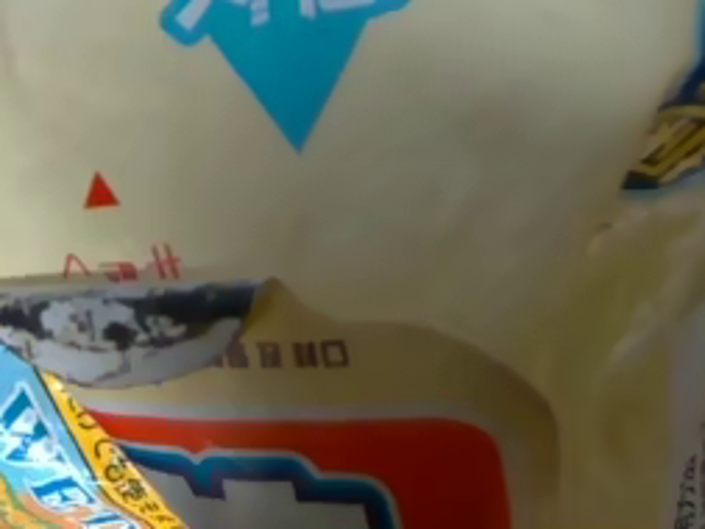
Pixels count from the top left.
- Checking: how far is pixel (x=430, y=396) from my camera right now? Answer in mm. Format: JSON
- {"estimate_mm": 55}
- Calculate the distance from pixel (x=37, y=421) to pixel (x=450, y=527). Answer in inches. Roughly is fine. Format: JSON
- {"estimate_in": 2}
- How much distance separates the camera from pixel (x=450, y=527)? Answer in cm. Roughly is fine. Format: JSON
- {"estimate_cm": 6}
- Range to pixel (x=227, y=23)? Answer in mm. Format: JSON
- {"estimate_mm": 55}
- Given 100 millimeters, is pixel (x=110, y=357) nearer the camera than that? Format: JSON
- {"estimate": true}
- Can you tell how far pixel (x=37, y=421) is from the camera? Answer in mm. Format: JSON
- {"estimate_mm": 94}
